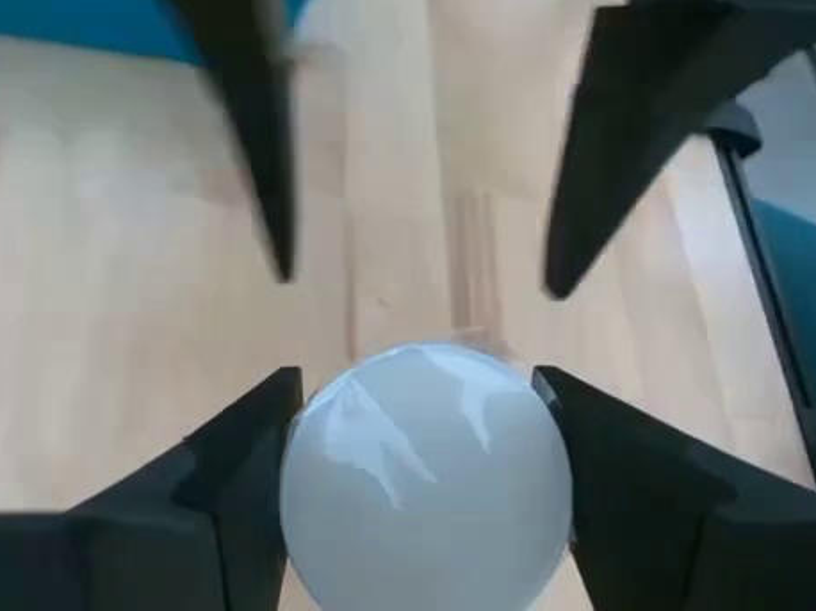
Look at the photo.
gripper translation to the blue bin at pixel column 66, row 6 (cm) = 13.2 left, 8.6 up and 15.7 forward
